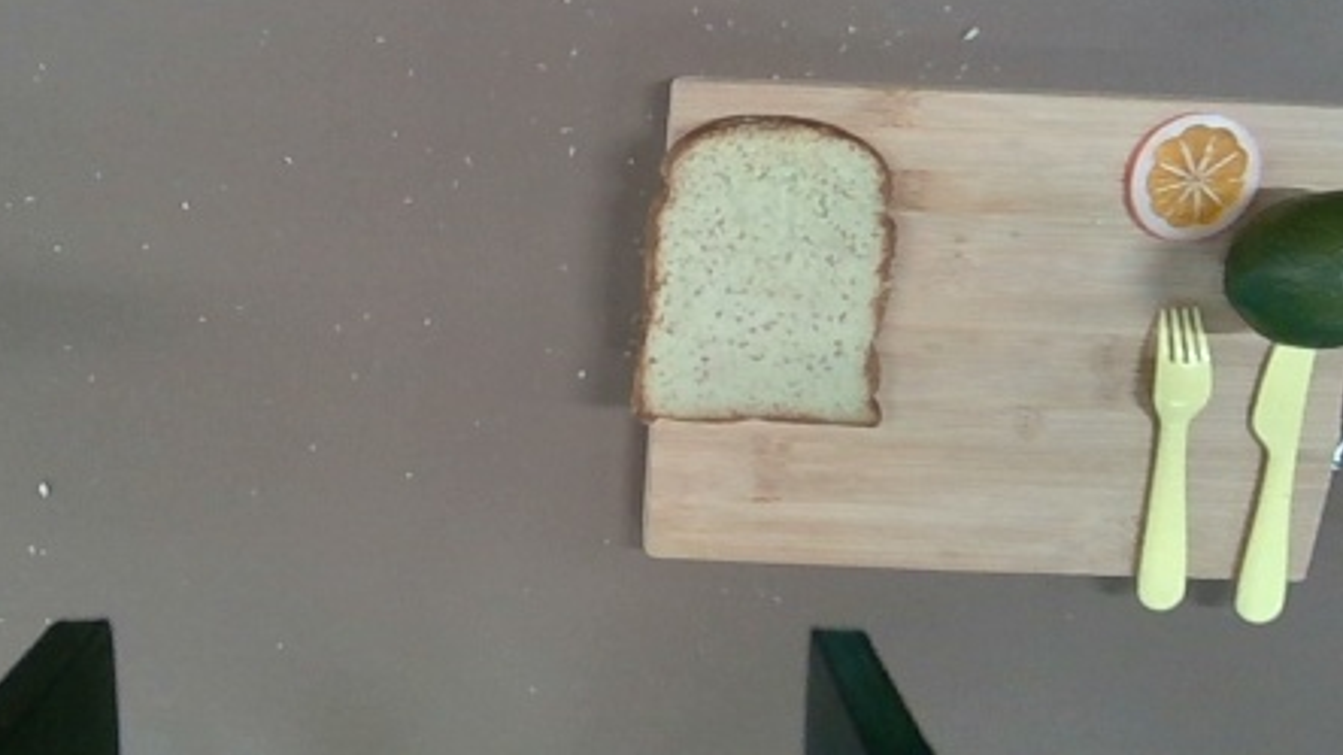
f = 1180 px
What gripper opening do I need for the orange slice at column 1198, row 165 (centimeters)? Roughly is fine. Answer in JSON.
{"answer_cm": 6}
For the log: distance between the orange slice at column 1198, row 165 and the green avocado at column 1335, row 268 (centimeters)? Roughly is fine. Answer in JSON.
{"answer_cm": 7}
